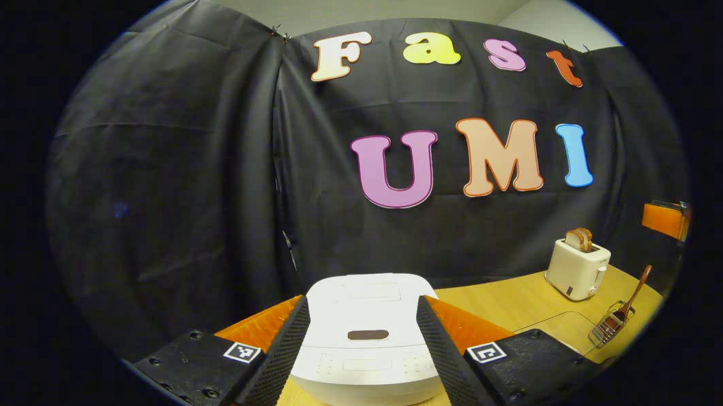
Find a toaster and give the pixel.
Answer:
(577, 268)

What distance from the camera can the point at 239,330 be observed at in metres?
0.086

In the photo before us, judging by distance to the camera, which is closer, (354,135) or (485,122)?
(485,122)

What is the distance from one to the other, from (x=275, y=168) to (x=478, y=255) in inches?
33.34

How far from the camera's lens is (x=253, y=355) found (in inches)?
2.43

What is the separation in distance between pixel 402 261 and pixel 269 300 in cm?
51.2

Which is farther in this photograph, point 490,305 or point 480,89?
point 480,89

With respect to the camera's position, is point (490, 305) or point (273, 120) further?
point (273, 120)

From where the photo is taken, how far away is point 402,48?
67.3 cm

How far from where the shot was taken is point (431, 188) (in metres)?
0.723

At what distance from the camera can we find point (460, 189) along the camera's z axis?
69.1 centimetres

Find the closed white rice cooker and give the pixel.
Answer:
(365,336)

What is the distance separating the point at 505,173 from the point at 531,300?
49.4 cm

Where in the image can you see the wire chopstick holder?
(610,326)

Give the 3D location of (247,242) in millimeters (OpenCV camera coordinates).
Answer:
(-364, 143, 616)

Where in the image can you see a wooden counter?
(509, 295)

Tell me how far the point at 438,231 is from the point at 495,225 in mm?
219

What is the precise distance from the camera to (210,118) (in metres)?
0.470

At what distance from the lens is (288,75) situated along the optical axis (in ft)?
2.557

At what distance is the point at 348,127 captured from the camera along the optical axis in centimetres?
78.1

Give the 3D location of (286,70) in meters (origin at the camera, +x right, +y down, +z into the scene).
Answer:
(-0.347, -0.688, 0.777)
